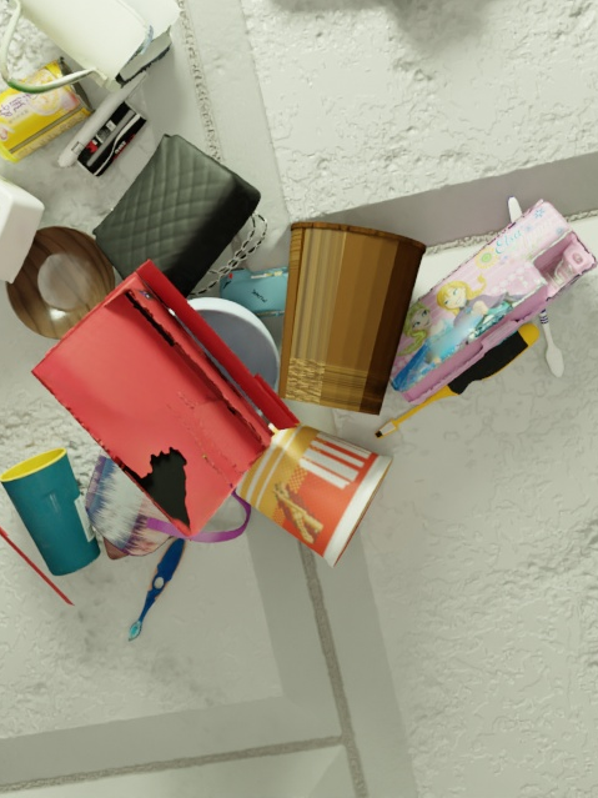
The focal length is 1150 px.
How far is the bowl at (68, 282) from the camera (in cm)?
121.4
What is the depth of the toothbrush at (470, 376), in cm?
116.4
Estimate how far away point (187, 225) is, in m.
1.114
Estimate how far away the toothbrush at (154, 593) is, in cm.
125.1
